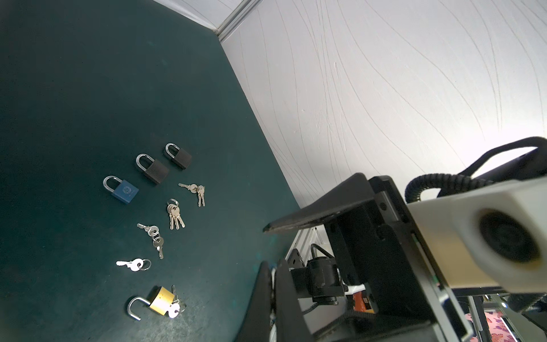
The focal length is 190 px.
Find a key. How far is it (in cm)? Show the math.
Pixel: (200, 188)
Edges: (200, 185), (201, 205)
Span in the image = sqrt((201 - 200)^2 + (205 - 185)^2) = 20 px
Real span ≈ 3.8 cm
Distance from the camera = focal length * real span / span in the image = 190 * 3.8 / 20 = 36.1 cm
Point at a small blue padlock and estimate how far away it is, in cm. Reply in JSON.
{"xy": [126, 190], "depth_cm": 27.3}
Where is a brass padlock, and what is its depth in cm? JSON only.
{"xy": [162, 302], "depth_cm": 26.1}
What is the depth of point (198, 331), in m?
0.29
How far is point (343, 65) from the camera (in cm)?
60.5
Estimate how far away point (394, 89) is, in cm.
56.7
